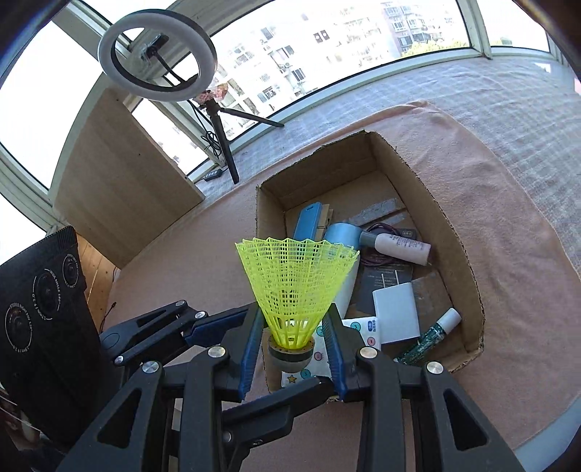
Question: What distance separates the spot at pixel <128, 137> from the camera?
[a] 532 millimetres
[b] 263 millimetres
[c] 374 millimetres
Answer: [c] 374 millimetres

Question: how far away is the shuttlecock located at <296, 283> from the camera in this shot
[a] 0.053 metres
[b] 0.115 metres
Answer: [b] 0.115 metres

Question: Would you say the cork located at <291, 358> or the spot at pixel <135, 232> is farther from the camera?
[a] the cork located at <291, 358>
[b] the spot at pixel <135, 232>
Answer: [b] the spot at pixel <135, 232>

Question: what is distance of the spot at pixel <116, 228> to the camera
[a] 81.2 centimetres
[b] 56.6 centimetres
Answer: [b] 56.6 centimetres

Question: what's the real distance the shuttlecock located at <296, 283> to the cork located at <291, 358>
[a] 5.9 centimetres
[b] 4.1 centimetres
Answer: [b] 4.1 centimetres

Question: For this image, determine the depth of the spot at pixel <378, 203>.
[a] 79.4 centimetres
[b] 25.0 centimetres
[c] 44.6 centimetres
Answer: [b] 25.0 centimetres

